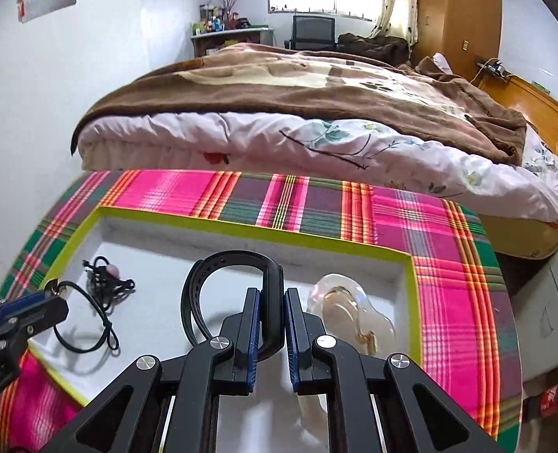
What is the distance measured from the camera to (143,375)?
0.053 metres

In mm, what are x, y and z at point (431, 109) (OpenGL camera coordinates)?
(564, 436, -675)

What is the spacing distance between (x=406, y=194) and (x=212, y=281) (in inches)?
8.81

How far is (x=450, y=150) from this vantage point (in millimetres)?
457

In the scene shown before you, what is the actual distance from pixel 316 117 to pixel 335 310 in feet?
1.625

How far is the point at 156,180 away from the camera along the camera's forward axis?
0.266 m

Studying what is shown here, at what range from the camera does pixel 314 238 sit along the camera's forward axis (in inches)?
6.34

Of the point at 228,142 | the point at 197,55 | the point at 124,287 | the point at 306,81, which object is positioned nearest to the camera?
the point at 124,287

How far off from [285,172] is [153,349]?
1.447 ft

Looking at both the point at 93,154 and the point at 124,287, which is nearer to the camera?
the point at 124,287

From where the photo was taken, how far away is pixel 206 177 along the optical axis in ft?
0.863

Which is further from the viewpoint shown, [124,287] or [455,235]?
[455,235]

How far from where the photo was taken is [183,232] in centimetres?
18.1

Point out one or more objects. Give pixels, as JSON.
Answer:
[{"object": "black band", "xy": [232, 263]}]

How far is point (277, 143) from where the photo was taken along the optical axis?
0.479 meters

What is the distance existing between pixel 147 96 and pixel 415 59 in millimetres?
2343

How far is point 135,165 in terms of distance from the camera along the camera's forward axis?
570mm

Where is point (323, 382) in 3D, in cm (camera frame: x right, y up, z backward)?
(1.4, -4.7, -6.1)
